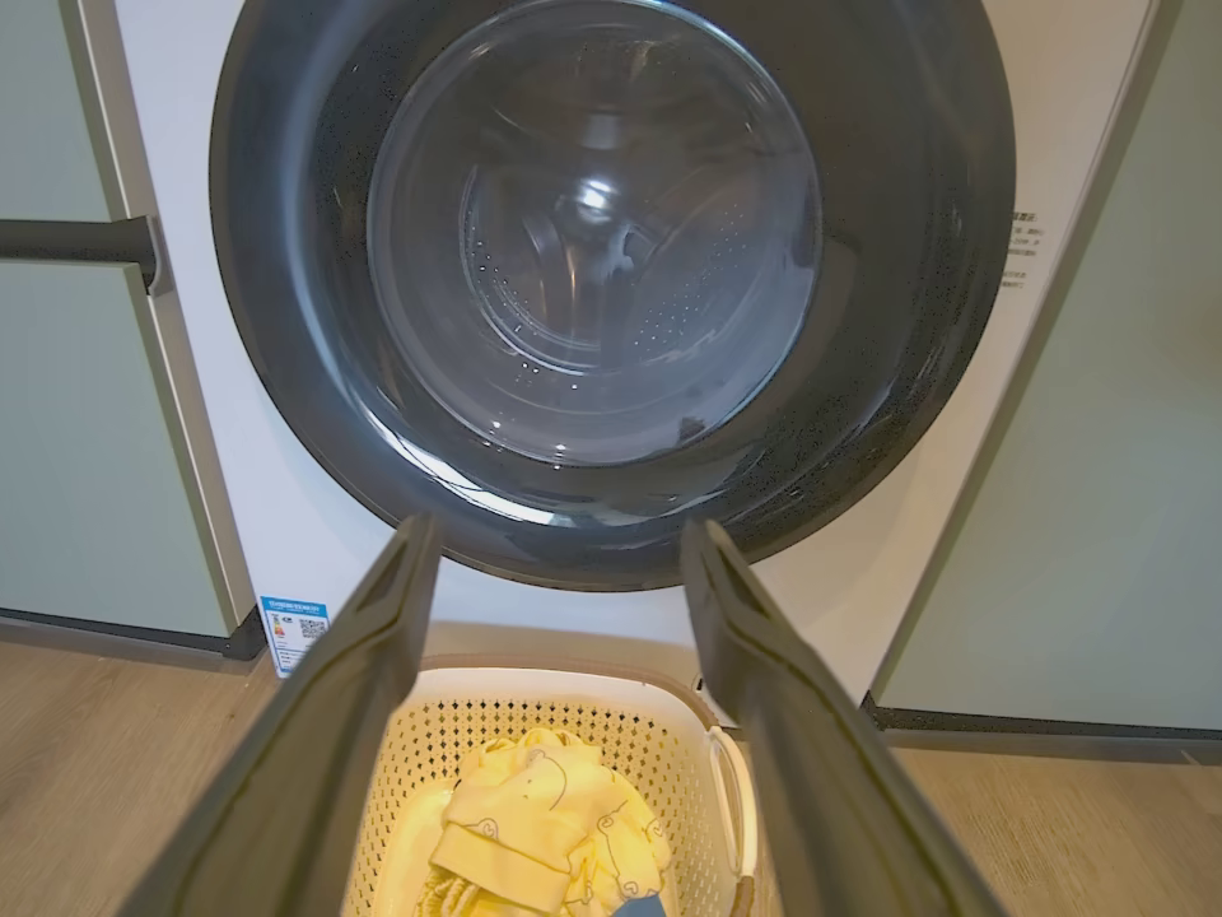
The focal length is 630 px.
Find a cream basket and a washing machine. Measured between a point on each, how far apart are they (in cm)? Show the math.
Cream basket: at (477, 702), depth: about 55.8 cm
Washing machine: at (614, 252), depth: about 42.3 cm
Offset across the image: about 37.4 cm
Depth offset = 55.8 - 42.3 = 13.5 cm
Straight-line distance = sqrt(offset across the image^2 + depth offset^2) = sqrt(37.4^2 + 13.5^2) = 39.8 cm
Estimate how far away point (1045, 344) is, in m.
0.406
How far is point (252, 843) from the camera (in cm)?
5.7
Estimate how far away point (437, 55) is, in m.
0.361
